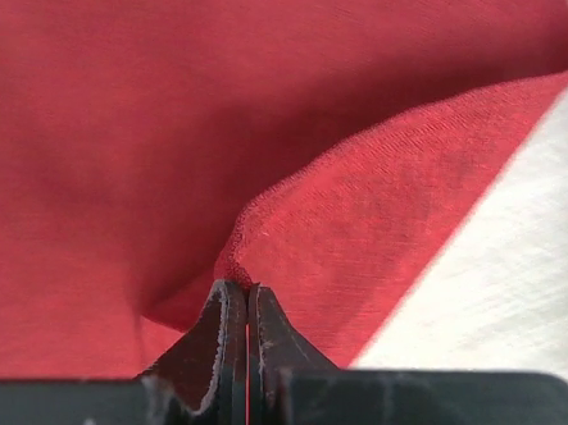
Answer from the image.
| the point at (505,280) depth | 25.6 centimetres |
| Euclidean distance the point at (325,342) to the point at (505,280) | 10.0 centimetres |
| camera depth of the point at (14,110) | 18.3 centimetres |
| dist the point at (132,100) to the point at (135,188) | 3.5 centimetres |
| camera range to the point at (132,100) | 19.1 centimetres |
